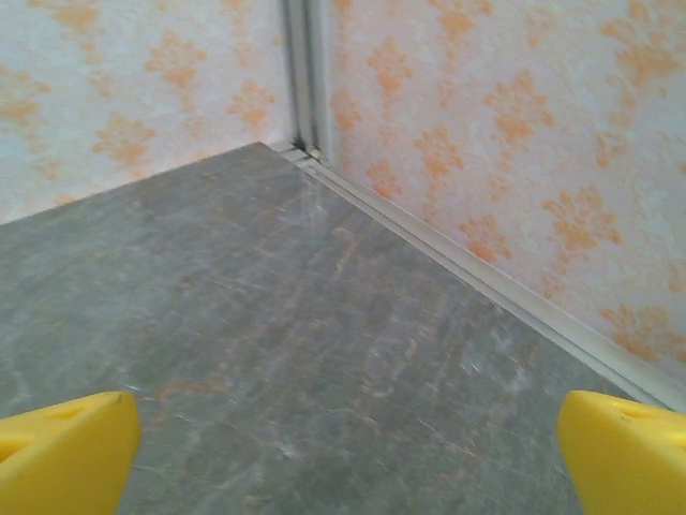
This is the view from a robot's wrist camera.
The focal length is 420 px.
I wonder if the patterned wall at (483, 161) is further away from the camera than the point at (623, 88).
yes
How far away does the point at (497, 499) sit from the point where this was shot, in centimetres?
19.4cm
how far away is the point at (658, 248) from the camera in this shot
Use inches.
10.5in
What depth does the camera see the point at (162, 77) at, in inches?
16.1in
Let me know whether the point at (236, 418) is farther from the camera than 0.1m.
yes
